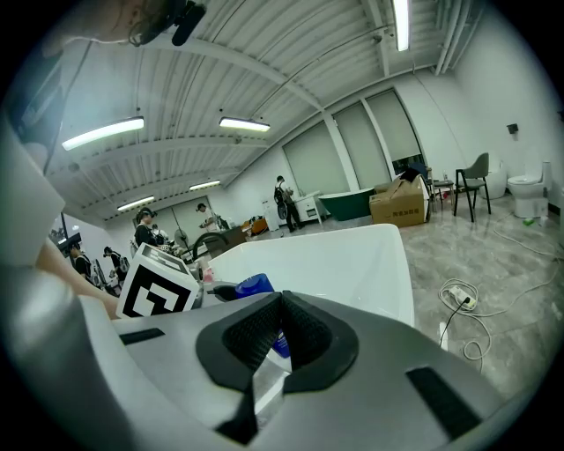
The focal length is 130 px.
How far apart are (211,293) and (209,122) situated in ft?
10.24

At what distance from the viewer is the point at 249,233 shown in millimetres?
4954

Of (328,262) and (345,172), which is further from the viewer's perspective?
(345,172)

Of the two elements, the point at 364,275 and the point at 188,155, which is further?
the point at 188,155

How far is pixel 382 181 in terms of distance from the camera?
262.5 cm

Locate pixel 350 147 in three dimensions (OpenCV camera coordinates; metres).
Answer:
(1.648, -1.897, 2.795)

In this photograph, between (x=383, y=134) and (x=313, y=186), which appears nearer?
(x=383, y=134)

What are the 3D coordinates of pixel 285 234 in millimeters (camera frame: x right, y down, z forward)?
(59, 266, 3593)

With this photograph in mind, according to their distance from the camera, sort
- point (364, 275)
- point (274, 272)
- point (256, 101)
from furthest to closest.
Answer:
point (256, 101) > point (274, 272) > point (364, 275)

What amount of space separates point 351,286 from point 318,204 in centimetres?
285.2

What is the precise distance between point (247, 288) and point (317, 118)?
410.4cm

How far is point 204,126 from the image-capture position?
205.5cm

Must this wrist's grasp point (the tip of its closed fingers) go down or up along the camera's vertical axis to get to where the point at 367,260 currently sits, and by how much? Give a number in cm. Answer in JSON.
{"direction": "down", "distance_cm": 13.8}

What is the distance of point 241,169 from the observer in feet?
15.37

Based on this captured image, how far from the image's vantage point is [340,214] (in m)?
2.82

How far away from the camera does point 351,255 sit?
2.302ft

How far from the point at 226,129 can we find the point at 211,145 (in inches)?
19.32

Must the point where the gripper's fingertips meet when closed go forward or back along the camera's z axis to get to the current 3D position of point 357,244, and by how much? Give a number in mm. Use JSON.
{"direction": "forward", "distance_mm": 567}

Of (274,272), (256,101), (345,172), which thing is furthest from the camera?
(345,172)

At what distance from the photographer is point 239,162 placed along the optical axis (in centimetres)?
445.7

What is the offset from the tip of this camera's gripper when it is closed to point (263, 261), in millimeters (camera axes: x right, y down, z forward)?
(-179, 287, 1110)

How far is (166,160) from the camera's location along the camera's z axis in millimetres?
2397

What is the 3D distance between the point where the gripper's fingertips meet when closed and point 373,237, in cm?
69.3

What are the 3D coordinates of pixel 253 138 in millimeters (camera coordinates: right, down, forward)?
(-831, -2432, 3332)

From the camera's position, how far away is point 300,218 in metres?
3.73

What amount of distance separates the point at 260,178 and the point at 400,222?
431.0 centimetres

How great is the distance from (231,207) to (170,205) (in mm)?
2441
